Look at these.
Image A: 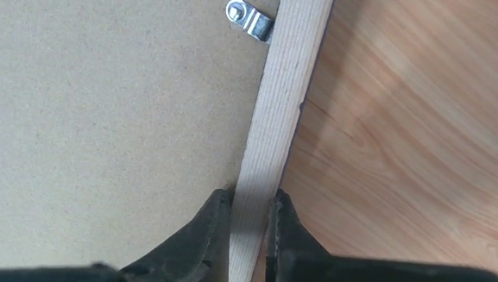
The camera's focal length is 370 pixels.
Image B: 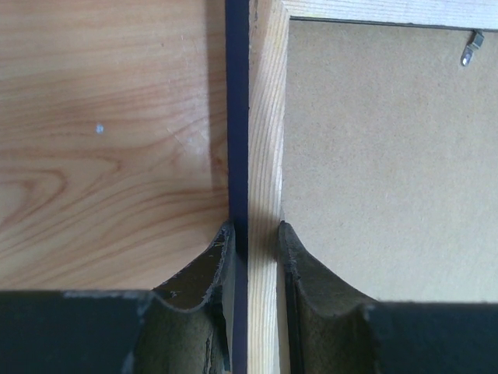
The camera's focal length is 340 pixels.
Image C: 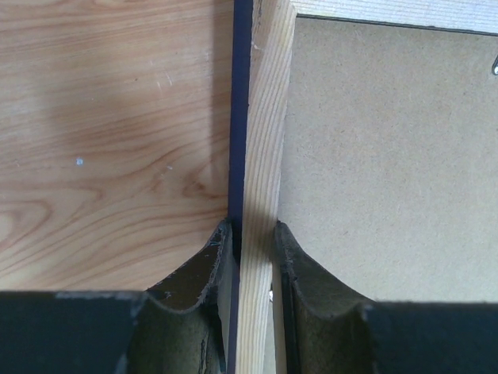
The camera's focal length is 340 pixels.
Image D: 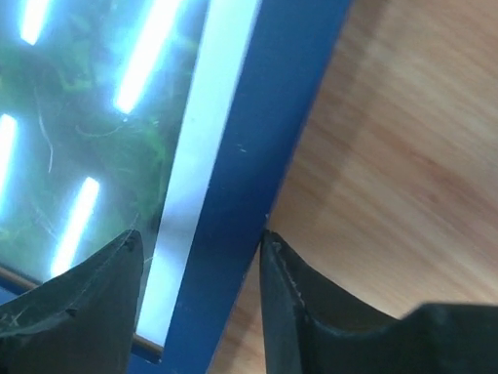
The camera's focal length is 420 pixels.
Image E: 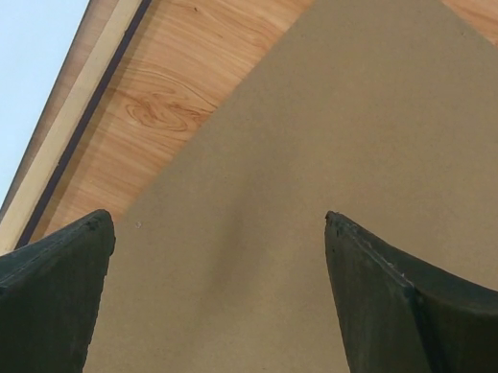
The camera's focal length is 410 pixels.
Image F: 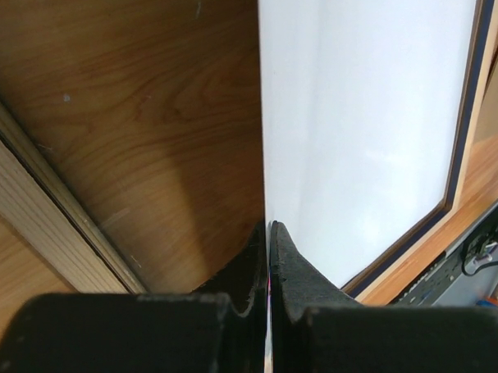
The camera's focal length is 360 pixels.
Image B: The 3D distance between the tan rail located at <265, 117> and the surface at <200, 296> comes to 7.8 cm.
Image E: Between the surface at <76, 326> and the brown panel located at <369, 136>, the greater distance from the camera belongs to the brown panel located at <369, 136>.
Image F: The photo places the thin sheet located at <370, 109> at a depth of 23.3 cm.
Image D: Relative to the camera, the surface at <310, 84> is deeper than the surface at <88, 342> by 3.7 cm.
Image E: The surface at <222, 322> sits 28.0 cm from the camera.
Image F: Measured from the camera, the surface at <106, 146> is 15.6 cm away.
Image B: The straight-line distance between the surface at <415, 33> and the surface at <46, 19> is 14.9 cm.
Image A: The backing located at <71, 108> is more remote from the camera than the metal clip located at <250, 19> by 2.9 cm.
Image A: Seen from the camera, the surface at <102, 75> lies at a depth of 15.3 cm.
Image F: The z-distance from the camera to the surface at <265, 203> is 21.8 cm.
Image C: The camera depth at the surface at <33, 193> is 12.1 cm.
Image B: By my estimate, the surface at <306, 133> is 14.5 cm from the camera.
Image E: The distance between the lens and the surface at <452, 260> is 31.7 cm.
